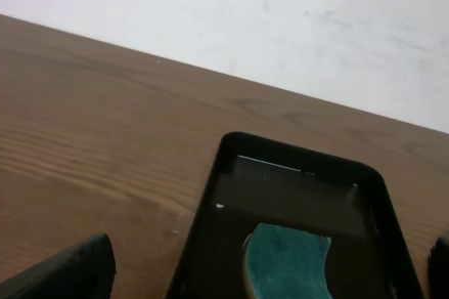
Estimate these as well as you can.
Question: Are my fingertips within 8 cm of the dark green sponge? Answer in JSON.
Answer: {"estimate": false}

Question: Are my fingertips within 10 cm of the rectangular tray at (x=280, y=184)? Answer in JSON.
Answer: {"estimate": false}

